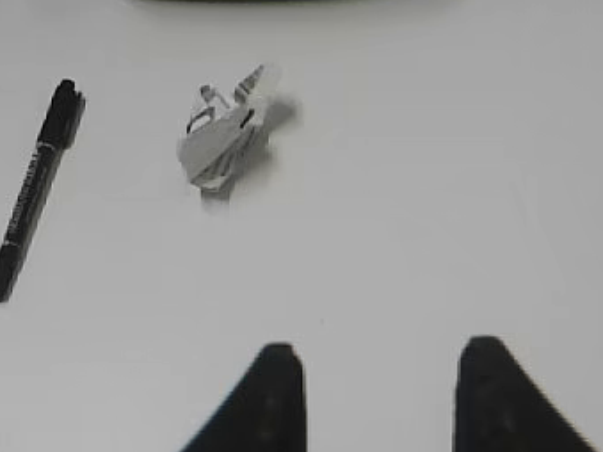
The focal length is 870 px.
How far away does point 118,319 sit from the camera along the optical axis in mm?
389

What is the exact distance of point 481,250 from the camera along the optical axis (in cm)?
39.6

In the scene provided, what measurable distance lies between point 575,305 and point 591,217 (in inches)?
2.00

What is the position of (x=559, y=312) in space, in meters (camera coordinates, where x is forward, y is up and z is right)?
(0.373, -0.038, 0.113)

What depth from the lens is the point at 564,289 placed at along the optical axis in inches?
14.95

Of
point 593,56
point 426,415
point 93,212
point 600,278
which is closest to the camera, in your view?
point 426,415

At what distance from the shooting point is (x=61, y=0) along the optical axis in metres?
0.528

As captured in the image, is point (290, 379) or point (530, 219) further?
point (530, 219)

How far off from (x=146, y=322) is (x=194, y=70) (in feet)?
0.528

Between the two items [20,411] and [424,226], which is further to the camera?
[424,226]

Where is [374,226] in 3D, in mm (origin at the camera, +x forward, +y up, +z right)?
(409, 0, 34)

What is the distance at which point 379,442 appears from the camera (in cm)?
34.4

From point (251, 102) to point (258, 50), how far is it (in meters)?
0.059

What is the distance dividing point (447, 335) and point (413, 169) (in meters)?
0.096

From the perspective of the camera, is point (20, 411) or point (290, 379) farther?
point (20, 411)

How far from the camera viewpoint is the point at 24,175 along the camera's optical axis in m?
0.445

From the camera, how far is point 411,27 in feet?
1.626

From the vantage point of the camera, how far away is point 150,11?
1.697 ft

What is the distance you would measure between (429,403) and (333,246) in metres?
0.089

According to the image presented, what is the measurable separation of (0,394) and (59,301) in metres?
0.046

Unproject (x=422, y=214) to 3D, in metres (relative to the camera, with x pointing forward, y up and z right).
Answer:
(0.412, 0.006, 0.057)

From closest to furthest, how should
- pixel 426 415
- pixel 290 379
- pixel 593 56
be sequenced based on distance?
pixel 290 379 → pixel 426 415 → pixel 593 56

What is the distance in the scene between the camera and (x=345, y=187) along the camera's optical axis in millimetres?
425
